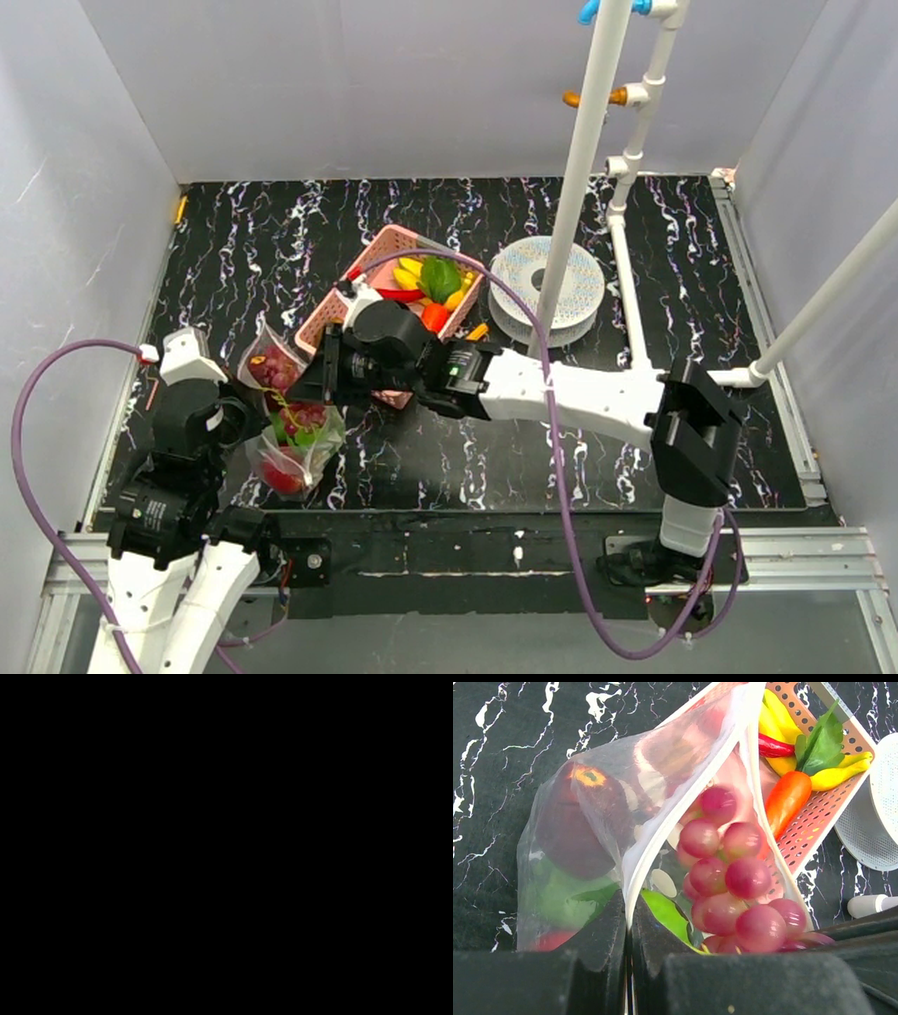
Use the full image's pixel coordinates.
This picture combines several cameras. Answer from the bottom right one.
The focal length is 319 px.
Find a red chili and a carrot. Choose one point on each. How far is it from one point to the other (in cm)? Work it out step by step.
Red chili: pixel (776, 747), depth ~ 40.3 cm
Carrot: pixel (786, 800), depth ~ 39.0 cm
Difference in the image plane ~ 7.0 cm
Depth difference = 40.3 - 39.0 = 1.3 cm
Distance = sqrt(difference in the image plane**2 + depth difference**2) = sqrt(7.0**2 + 1.3**2) = 7.1 cm
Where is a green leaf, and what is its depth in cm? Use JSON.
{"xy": [824, 744], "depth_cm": 40.1}
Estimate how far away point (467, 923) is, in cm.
29.6
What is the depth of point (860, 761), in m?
0.390
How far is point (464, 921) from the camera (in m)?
0.295
